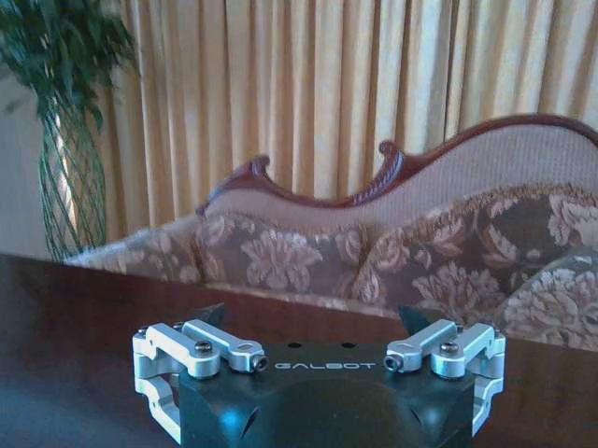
depth of pixel 248,157
(in metres) Reply in plain English. Relative to the camera, pixel 248,157 sits at a depth of 2.26 meters.
When you look at this photo, can you tell me which of the two, pixel 24,186 or pixel 312,130, is positioned farther away from the camera that took it? Reply in plain English. Comparing pixel 24,186 with pixel 312,130, the object at greater depth is pixel 24,186.
Depth of pixel 376,70 from the viewer? (in metres) Reply in plain English. Seen from the camera, pixel 376,70 lies at a depth of 1.92 meters.
Give me the depth of pixel 358,96. (in metres) Reply in plain English. The depth of pixel 358,96 is 1.97 meters.
I want to know how far pixel 176,149 is from the camera. (in metres) Reply in plain English. From where the picture was taken, pixel 176,149 is about 2.37 meters away.
